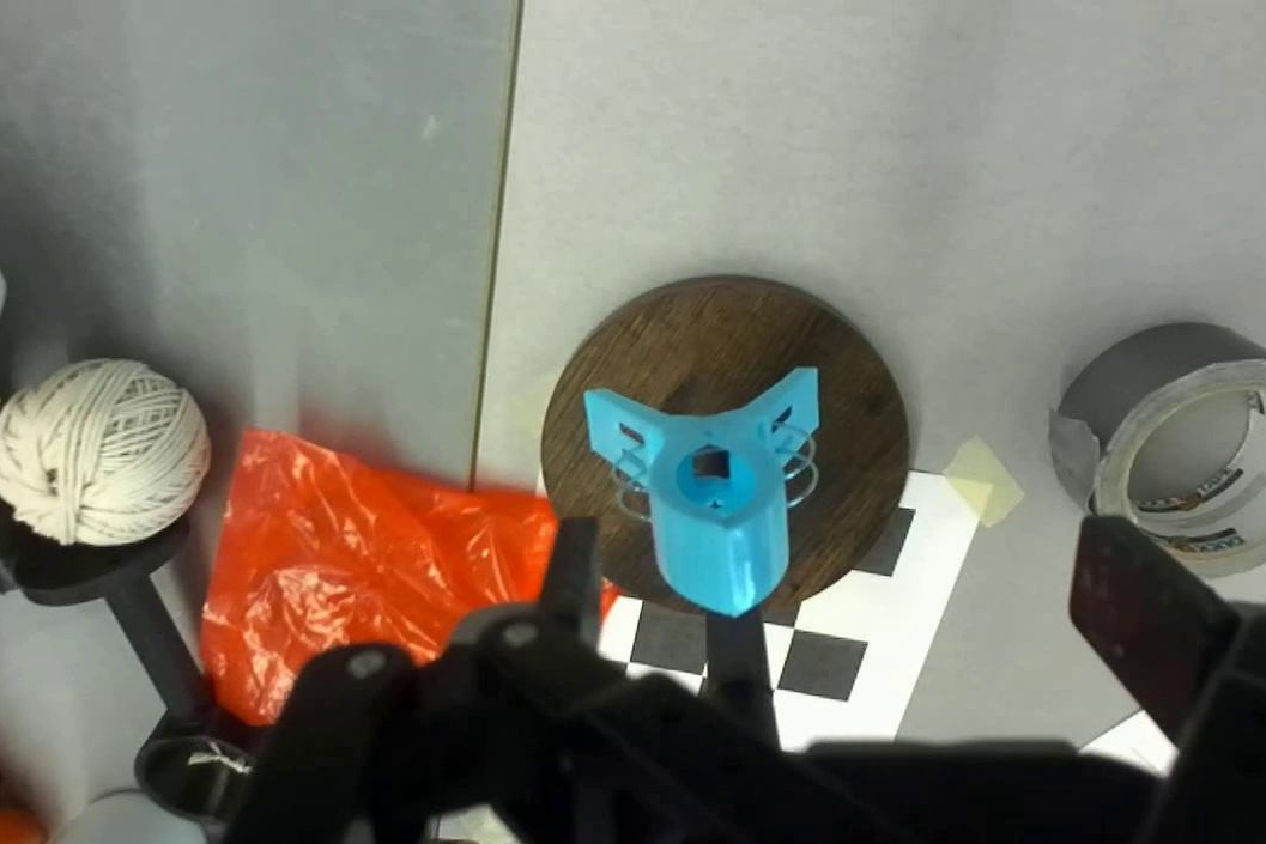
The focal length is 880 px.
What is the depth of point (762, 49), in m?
0.34
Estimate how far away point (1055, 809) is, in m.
0.09
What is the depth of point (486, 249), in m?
0.38
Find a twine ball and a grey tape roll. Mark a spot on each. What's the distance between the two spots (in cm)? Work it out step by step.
Twine ball: at (98, 438), depth ≈ 35.0 cm
Grey tape roll: at (1200, 432), depth ≈ 39.9 cm
Difference across the image ≈ 46.8 cm
Depth difference = 39.9 - 35.0 = 4.9 cm
Straight-line distance = √(difference across the image² + depth difference²) = √(46.8² + 4.9²) = 47.1 cm
